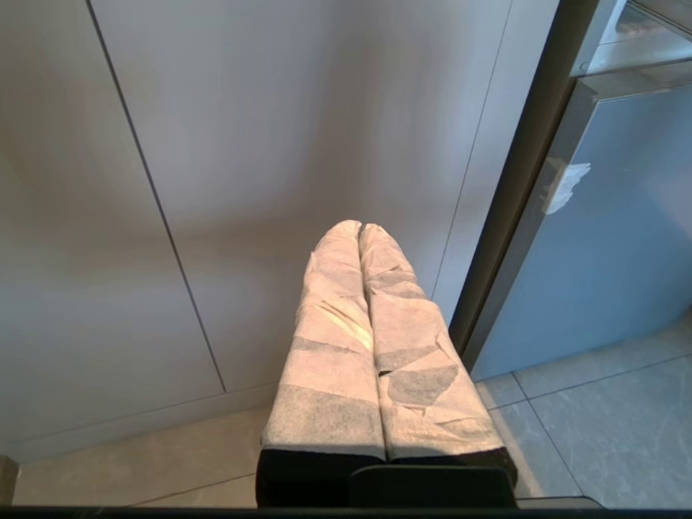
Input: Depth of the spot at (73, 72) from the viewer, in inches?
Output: 18.2
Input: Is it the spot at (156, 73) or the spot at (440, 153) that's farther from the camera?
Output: spot at (440, 153)
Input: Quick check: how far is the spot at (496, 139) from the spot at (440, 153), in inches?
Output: 3.6
